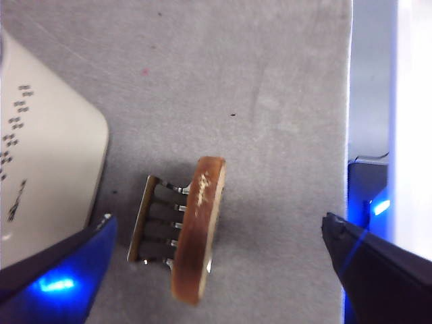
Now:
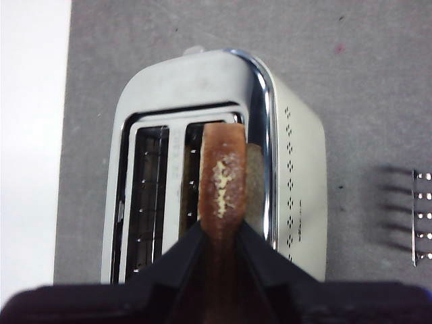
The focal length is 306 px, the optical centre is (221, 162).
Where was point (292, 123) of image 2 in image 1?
[34, 102]
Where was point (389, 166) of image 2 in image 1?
[157, 179]
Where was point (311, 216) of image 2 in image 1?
[48, 204]
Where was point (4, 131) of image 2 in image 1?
out of view
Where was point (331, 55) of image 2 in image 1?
[137, 74]
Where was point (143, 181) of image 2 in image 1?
out of view
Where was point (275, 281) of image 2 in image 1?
on the gripper
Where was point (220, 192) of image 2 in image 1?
out of view
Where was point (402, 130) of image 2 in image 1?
[174, 150]
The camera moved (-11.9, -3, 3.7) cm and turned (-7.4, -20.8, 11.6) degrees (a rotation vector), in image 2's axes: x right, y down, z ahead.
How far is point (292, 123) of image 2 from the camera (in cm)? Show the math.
In image 1: (34, 102)
Lens distortion: small
Without the rotation = (34, 102) rotated by (7.4, 20.8, -11.6) degrees = (150, 96)
Disparity in x = 150 - 292 = -142 px
Pixels from centre = 150 - 221 = -71 px
Depth = (focal length × move right - pixels from centre × move ahead) / disparity = (306 × (-11.9) - (-71) × 3.7) / (-142) = (-3641.4 - (-262.7)) / (-142) = -3378.7 / (-142) = 23.8 cm
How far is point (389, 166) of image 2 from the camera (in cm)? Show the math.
In image 1: (157, 179)
Lens distortion: small
Without the rotation = (157, 179) rotated by (7.4, 20.8, -11.6) degrees = (269, 140)
Disparity in x = 269 - 389 = -120 px
Pixels from centre = 269 - 221 = 48 px
Depth = (focal length × move right - pixels from centre × move ahead) / disparity = (306 × (-11.9) - 48 × 3.7) / (-120) = (-3641.4 - 177.6) / (-120) = -3819 / (-120) = 31.8 cm
